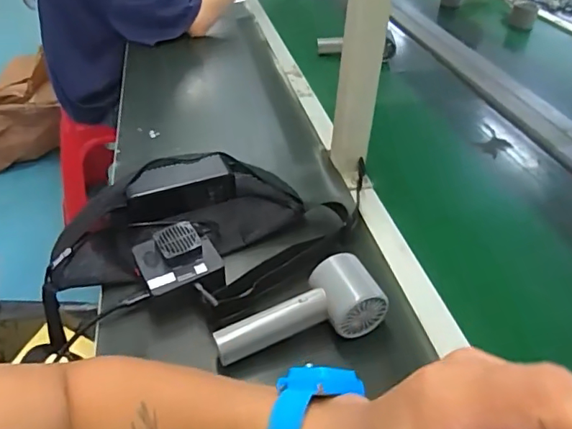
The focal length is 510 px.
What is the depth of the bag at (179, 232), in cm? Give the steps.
Opposite edges: (46, 268), (358, 208)
Real size ≈ 35.6 cm
Size in the image = √((358 − 46)² + (268 − 208)²) = 318 px
Depth = focal length × real size ÷ size in the image = 510 × 35.6 ÷ 318 = 57.1 cm
